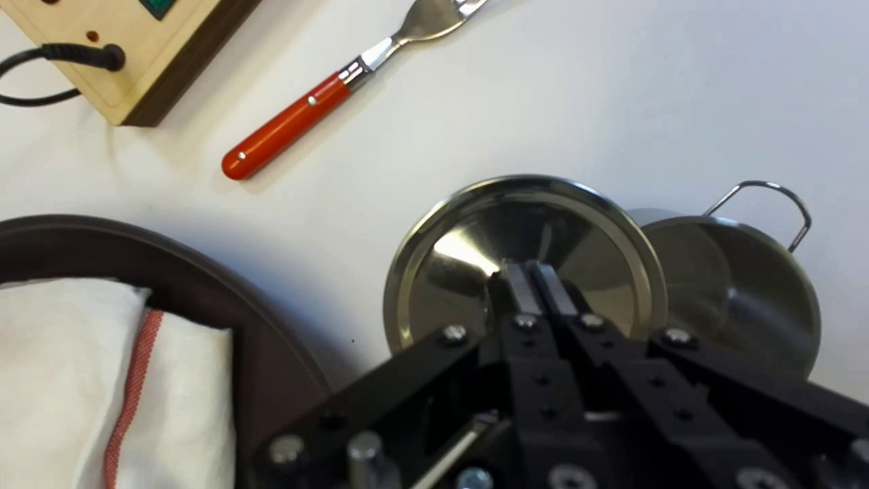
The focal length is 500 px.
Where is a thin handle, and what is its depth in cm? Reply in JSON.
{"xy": [282, 131], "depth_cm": 27.2}
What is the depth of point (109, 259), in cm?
29.5
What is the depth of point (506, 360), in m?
0.107
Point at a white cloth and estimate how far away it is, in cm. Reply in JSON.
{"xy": [116, 371], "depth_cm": 27.7}
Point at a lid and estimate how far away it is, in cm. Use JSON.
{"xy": [520, 218], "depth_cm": 17.8}
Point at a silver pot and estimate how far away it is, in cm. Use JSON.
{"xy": [716, 253], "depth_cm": 21.4}
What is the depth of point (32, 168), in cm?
31.6
